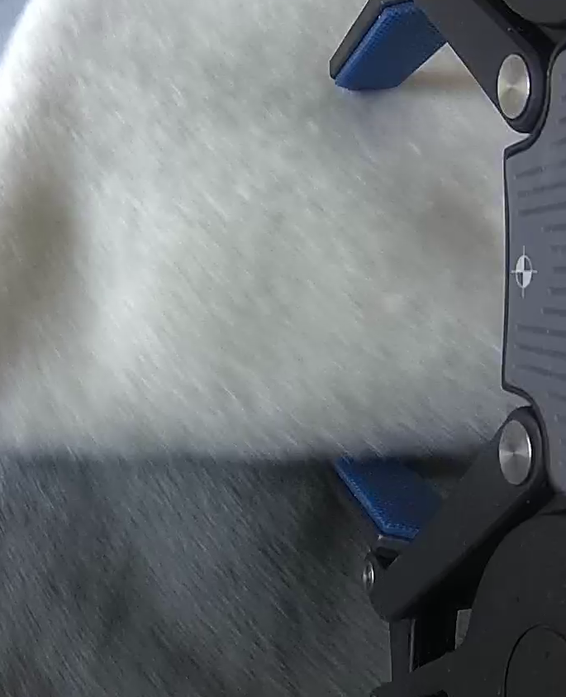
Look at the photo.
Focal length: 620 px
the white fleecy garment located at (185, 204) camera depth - 14.5 centimeters
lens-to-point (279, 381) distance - 13.0 centimeters
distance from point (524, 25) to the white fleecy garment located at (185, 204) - 9.9 centimeters
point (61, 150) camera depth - 15.7 centimeters
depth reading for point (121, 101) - 16.0 centimeters
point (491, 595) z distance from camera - 7.0 centimeters
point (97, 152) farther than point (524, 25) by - 9.2 centimeters
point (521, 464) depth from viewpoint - 6.8 centimeters
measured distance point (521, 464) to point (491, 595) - 1.7 centimeters
